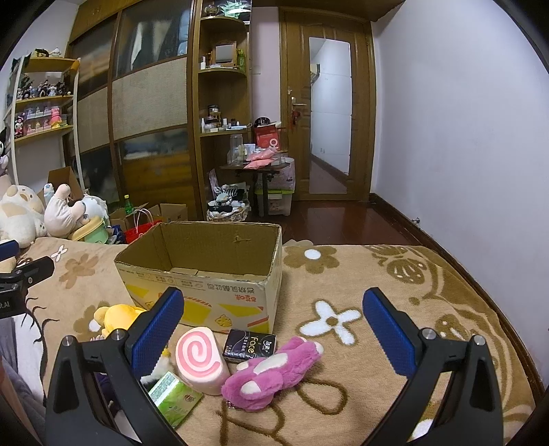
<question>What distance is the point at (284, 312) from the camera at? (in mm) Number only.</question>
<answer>320</answer>
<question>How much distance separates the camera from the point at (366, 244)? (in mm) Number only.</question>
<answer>1387</answer>
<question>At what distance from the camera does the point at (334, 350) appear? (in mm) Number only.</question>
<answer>246</answer>
